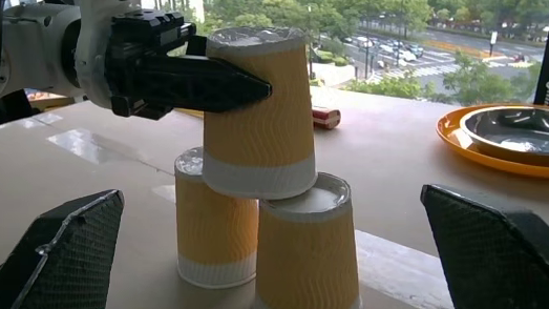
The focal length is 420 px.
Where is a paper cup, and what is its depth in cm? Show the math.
Position in the image: (307, 297)
Edges: (257, 267), (356, 256)
Apparent span = sqrt((356 - 257)^2 + (267 - 256)^2) = 100 px
Physical span ≈ 5.7 cm
Depth = focal length * physical span / apparent span = 420 * 5.7 / 100 = 23.9 cm
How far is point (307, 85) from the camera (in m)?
0.218
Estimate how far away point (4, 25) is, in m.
0.261
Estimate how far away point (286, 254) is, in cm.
22.4
